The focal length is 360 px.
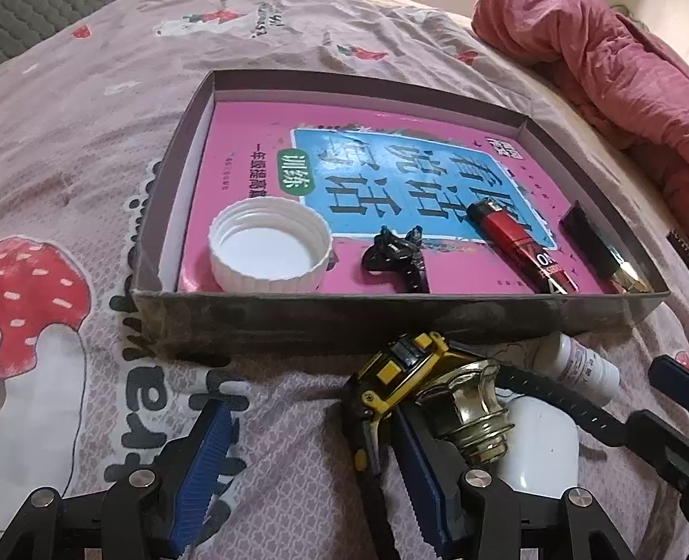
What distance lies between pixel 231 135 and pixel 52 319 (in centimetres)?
16.3

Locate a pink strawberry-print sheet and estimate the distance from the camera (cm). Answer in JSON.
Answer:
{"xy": [28, 206], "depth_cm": 15.3}

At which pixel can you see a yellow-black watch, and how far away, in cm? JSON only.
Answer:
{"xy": [401, 369], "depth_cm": 11.5}

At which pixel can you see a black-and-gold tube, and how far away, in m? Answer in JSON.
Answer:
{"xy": [601, 247], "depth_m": 0.200}

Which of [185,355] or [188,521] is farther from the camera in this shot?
[185,355]

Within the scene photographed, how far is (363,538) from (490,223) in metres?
0.172

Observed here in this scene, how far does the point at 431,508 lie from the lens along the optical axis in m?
0.070

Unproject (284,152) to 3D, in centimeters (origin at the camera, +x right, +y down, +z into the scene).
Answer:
(-3.7, -8.2, 21.7)

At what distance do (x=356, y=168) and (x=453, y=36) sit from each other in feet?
1.928

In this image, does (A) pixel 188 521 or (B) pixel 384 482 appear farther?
(B) pixel 384 482

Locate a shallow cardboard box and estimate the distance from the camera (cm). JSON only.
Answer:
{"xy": [377, 316], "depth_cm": 12.3}

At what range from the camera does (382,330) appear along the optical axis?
5.16 inches

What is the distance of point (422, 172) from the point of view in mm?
229

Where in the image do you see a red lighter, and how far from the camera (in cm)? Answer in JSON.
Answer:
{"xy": [517, 242], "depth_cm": 18.7}

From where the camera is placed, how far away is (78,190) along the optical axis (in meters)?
0.168

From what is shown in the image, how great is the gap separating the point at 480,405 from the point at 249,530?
0.088 meters

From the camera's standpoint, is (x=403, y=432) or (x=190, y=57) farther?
(x=190, y=57)

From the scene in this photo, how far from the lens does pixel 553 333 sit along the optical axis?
0.160 meters

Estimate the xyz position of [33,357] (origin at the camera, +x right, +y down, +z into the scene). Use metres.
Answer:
(-0.124, 0.028, 0.101)

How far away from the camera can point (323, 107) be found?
0.892 feet

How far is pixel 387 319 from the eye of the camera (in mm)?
125

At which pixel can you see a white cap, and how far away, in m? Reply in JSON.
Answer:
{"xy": [269, 250], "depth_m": 0.145}

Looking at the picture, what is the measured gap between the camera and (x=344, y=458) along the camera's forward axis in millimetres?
116
